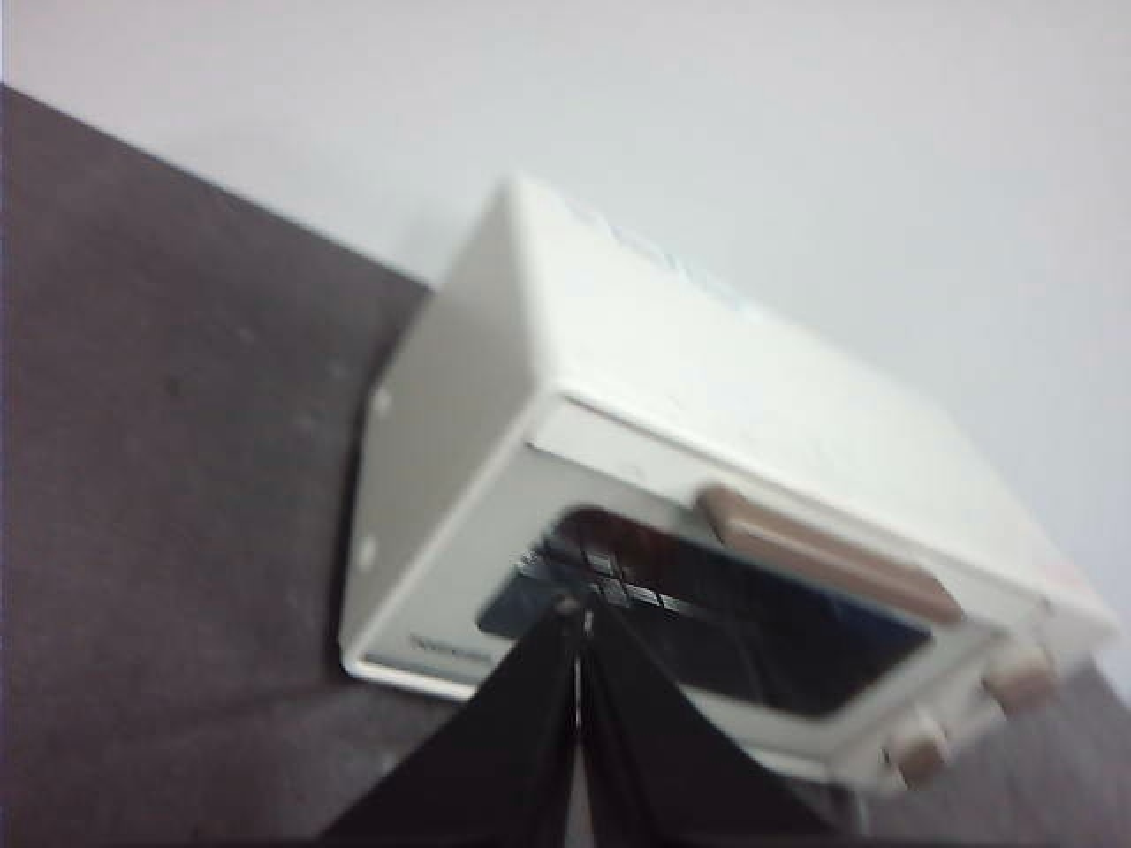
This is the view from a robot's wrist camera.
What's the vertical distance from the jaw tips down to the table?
approximately 24.0 centimetres

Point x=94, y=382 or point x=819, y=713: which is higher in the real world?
point x=819, y=713

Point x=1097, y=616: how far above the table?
approximately 20.6 centimetres

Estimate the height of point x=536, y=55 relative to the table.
approximately 22.0 centimetres

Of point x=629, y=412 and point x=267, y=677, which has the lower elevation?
point x=267, y=677

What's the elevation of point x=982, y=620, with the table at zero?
approximately 17.7 centimetres

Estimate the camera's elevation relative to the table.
approximately 31.9 centimetres

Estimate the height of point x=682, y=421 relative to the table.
approximately 20.5 centimetres

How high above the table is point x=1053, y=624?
approximately 19.1 centimetres

